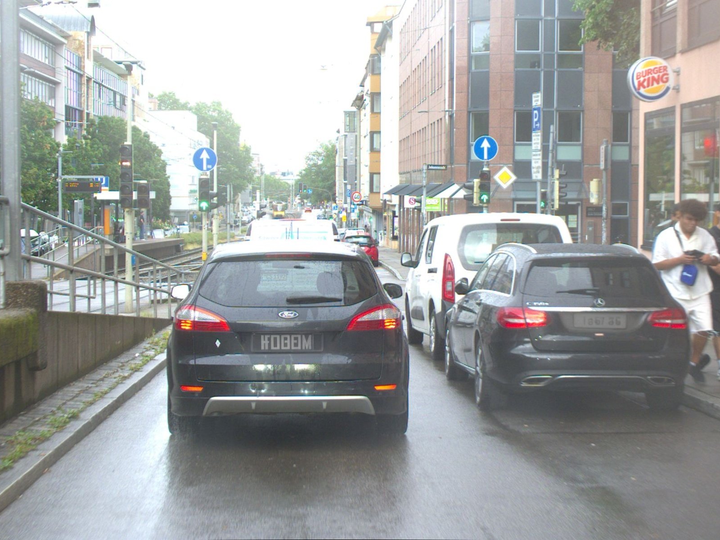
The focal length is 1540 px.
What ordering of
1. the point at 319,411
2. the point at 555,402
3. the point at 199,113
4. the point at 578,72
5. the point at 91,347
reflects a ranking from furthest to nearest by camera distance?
the point at 578,72 > the point at 199,113 > the point at 91,347 > the point at 555,402 > the point at 319,411

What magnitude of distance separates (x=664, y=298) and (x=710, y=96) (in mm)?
9458

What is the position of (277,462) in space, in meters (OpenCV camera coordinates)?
(-0.56, 1.31, 10.54)

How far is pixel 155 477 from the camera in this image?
1011cm

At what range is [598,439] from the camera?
12.4 m

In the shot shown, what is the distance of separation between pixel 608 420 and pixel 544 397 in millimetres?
569

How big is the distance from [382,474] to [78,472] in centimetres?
202

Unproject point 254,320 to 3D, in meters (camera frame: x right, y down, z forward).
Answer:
(-0.72, 0.35, 10.57)

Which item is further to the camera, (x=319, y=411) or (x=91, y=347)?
(x=91, y=347)

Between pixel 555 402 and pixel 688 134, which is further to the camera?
pixel 688 134

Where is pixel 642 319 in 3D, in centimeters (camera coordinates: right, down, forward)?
(232, 40, 1270)

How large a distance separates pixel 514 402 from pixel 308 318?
306 cm

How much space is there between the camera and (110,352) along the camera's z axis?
16.5 metres

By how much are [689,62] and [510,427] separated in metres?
11.4

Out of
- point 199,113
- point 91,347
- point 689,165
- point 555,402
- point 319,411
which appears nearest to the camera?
point 319,411

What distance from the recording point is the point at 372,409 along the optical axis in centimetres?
1055

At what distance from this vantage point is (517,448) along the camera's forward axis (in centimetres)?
1161

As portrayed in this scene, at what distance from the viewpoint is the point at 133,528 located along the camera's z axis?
817 cm

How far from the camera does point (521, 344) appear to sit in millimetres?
12717

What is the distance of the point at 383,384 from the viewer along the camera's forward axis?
34.9ft

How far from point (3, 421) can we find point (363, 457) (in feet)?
8.66

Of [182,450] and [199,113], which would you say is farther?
[199,113]

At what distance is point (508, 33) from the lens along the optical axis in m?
56.4
